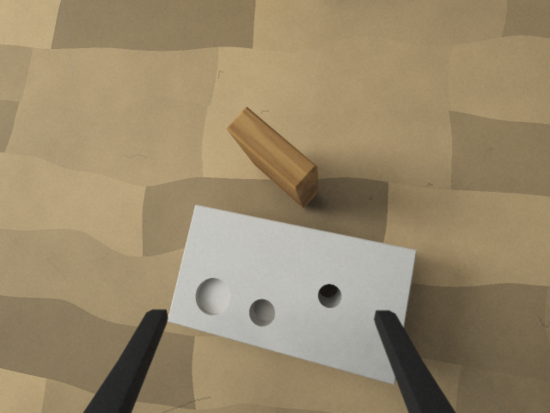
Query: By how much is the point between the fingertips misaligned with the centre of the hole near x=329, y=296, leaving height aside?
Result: approximately 0.019 m
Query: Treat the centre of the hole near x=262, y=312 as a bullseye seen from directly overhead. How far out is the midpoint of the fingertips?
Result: approximately 0.010 m
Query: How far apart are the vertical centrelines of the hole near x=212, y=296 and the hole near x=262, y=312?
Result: approximately 0.022 m
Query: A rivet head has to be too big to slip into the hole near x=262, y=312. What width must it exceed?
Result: approximately 0.011 m
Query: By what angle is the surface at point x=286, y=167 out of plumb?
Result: approximately 90°
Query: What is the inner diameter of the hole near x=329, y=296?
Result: approximately 0.010 m
